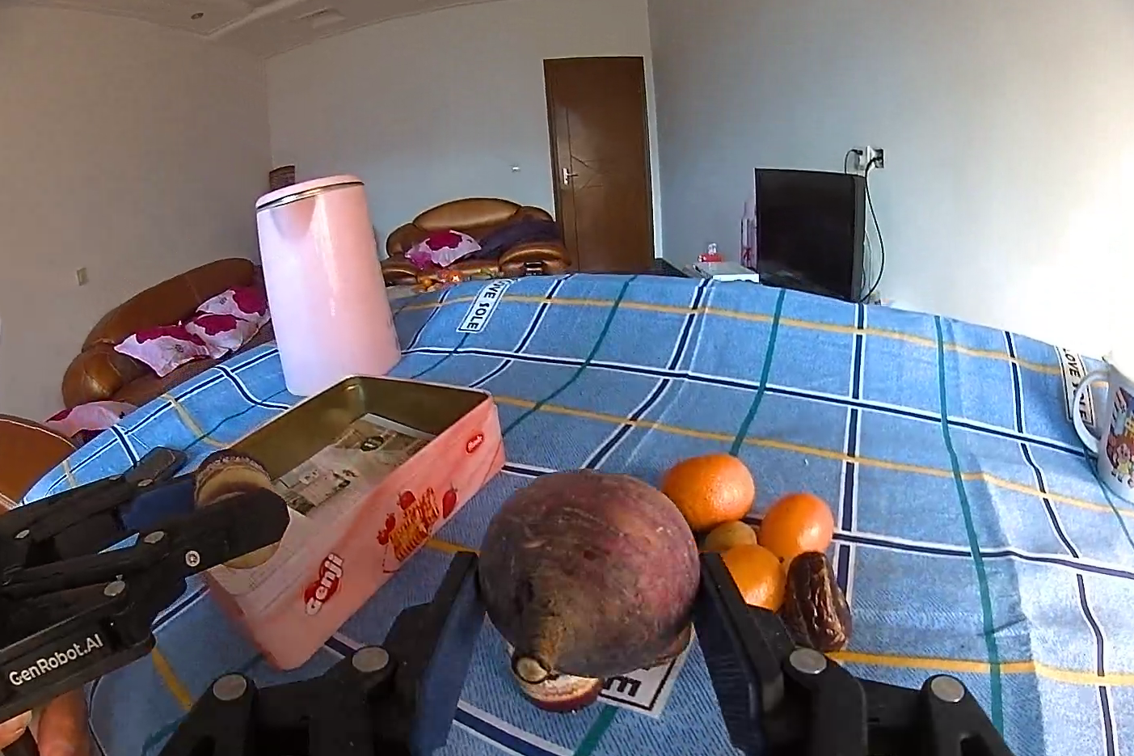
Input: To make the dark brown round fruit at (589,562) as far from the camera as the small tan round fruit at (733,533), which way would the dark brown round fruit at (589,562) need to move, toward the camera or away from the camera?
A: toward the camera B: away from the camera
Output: B
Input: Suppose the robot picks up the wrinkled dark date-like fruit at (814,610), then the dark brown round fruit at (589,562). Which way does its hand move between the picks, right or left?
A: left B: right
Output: A
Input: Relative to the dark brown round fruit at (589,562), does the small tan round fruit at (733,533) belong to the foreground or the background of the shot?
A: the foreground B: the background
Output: B
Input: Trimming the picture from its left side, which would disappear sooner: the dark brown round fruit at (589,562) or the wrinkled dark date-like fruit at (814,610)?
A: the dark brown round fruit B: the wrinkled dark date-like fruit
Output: A
